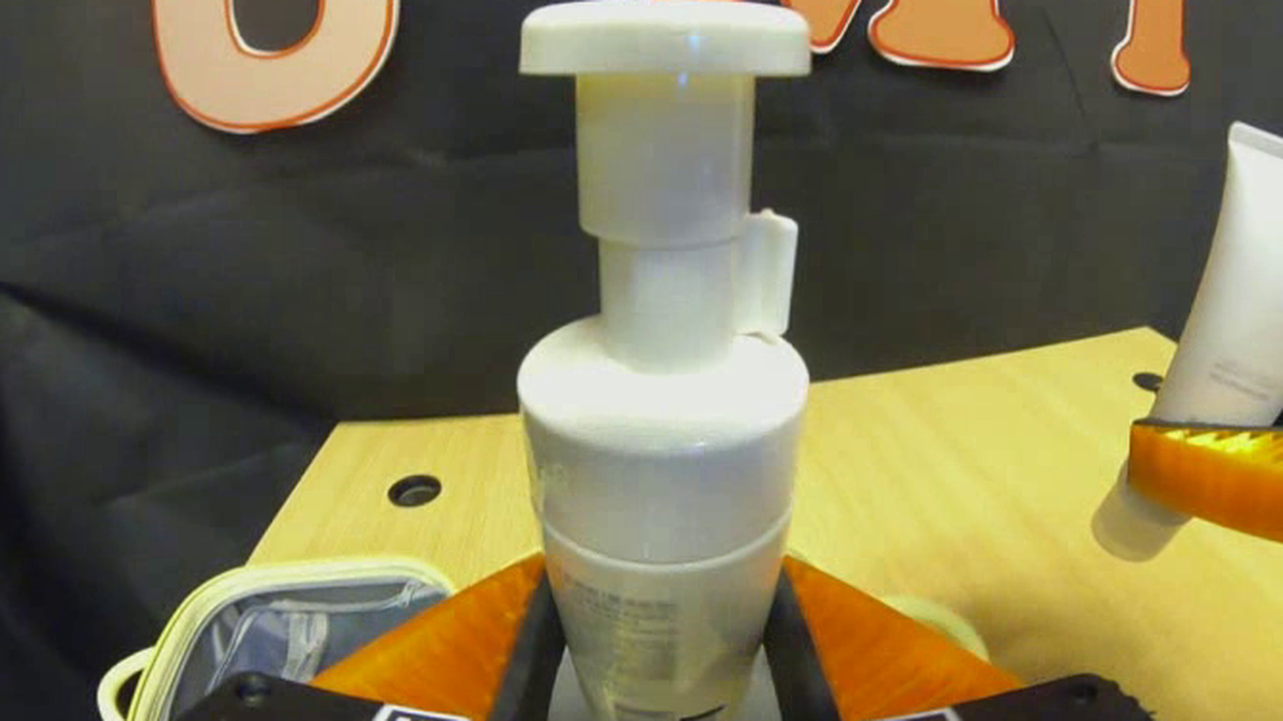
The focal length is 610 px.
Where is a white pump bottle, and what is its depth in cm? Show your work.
Location: (656, 386)
Edges: (520, 372), (806, 373)
Apparent size = sqrt((806 - 520)^2 + (373 - 372)^2) = 286 px
True size ≈ 4.5 cm
Depth = focal length * true size / apparent size = 610 * 4.5 / 286 = 9.6 cm
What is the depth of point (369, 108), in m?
0.46
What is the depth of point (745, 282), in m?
0.10
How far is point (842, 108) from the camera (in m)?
0.52
